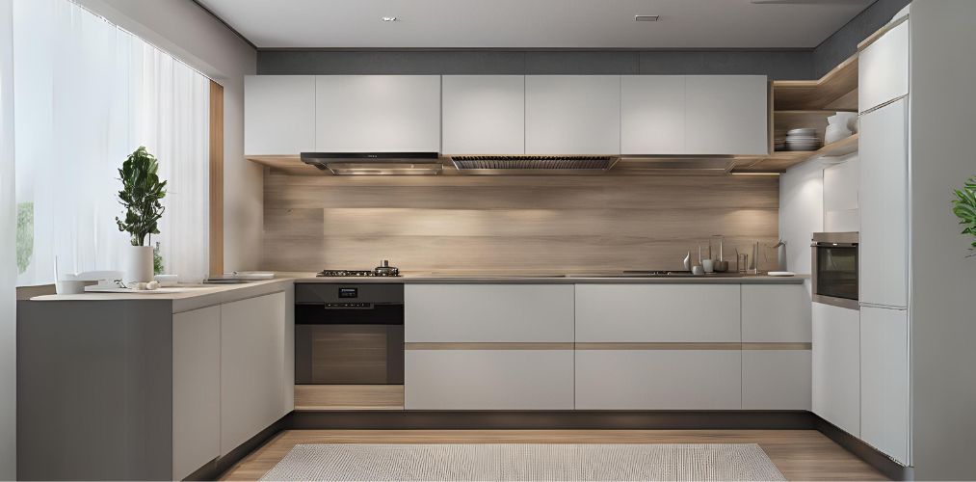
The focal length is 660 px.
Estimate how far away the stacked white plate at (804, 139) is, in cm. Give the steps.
Endpoints: (785, 140), (820, 140)
True size: about 22.8 cm
Size in pixels = 820 - 785 = 35 px
Distance from the camera = focal length * true size / size in pixels = 660 * 22.8 / 35 = 429.9 cm
